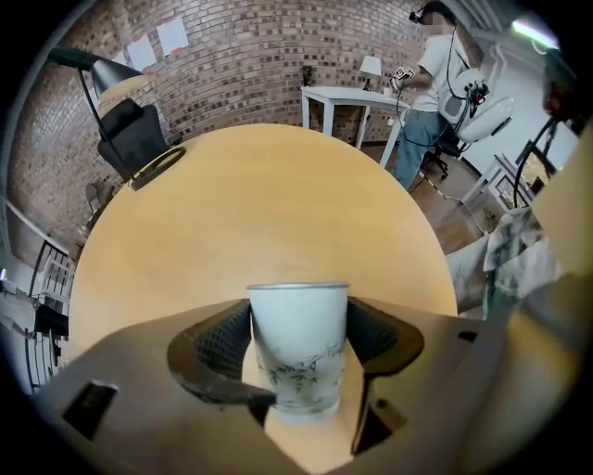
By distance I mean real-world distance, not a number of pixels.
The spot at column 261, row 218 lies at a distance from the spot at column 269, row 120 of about 146.4 centimeters.
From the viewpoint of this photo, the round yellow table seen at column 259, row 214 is 18.5 centimeters away.
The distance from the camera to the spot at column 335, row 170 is 22.7 centimeters.
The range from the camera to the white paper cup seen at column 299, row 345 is 6.1 centimeters.
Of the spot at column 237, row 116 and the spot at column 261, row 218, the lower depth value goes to the spot at column 261, row 218.
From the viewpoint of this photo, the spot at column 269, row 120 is 112.9 centimeters away.
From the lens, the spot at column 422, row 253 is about 14.1 centimeters away.
